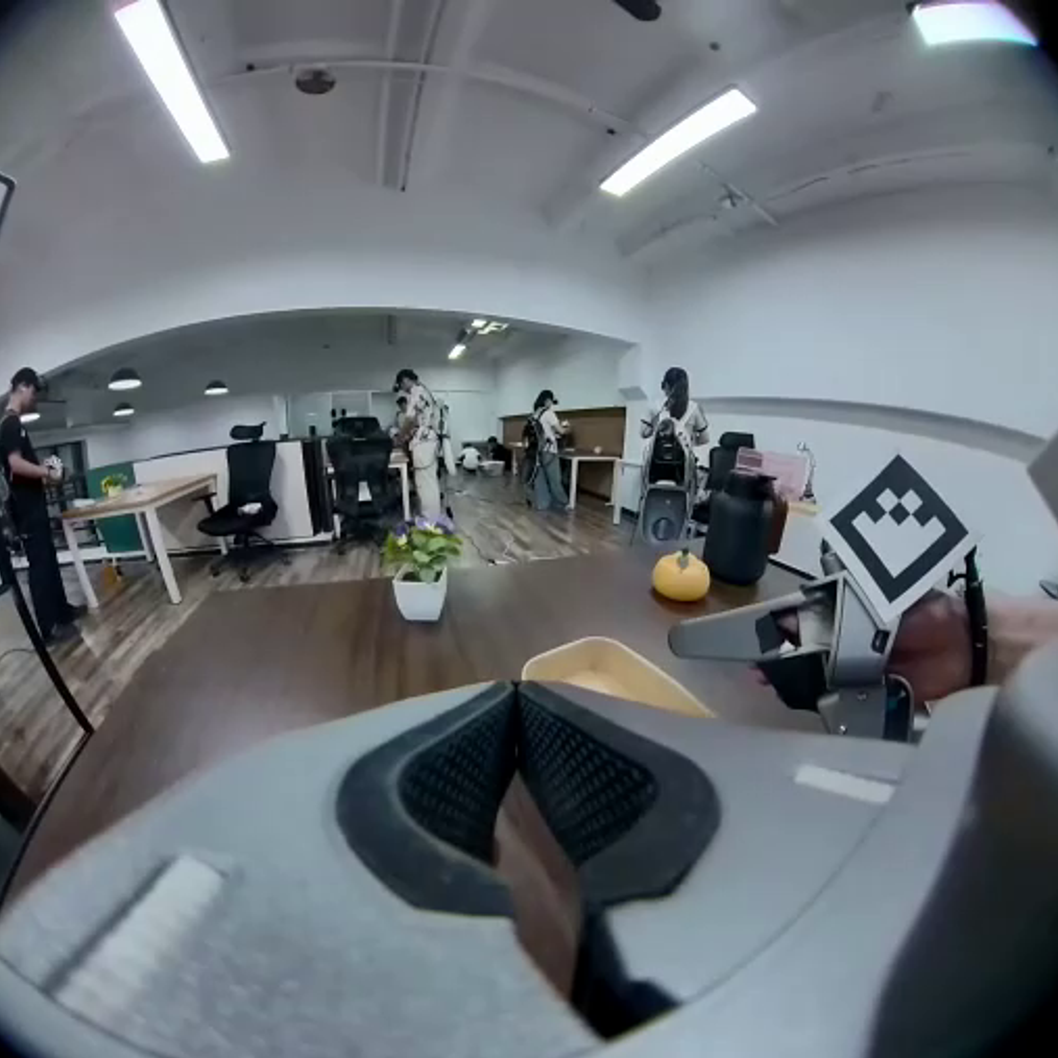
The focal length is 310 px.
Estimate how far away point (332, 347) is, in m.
4.043
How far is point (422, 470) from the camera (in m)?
3.044
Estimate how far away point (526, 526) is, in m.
3.410
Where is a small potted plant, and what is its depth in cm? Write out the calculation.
Position in the image: (422, 547)
Endpoints: (421, 520), (421, 620)
Apparent span = 620 - 520 = 100 px
Actual span: about 14.5 cm
Depth = focal length * actual span / apparent span = 310 * 14.5 / 100 = 45.0 cm
